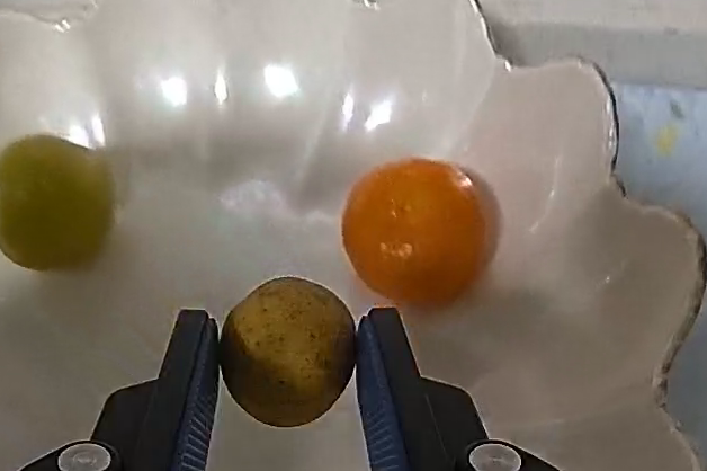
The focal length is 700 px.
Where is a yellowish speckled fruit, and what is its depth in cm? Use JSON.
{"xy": [289, 353], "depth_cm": 11.3}
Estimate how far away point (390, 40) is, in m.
0.237
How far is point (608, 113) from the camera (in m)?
0.178
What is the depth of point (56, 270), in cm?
24.4
